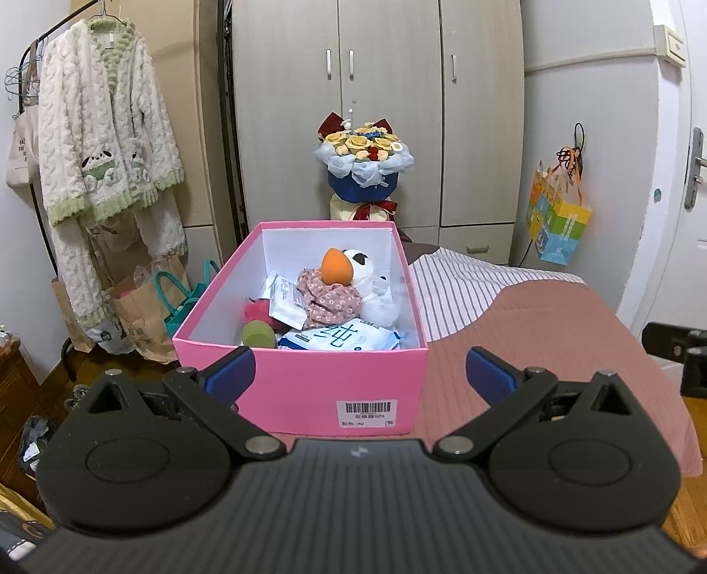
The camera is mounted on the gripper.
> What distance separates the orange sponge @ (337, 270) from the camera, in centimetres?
I'd say 38.9cm.
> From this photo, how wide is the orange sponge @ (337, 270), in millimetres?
Probably around 38mm.
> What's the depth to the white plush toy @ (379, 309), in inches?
Its depth is about 15.0in.
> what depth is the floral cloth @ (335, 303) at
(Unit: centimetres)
Approximately 37.7cm.
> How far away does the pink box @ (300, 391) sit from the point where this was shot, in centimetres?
Looks like 24.3cm.
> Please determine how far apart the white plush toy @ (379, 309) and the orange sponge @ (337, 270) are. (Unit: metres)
Roughly 0.068m.
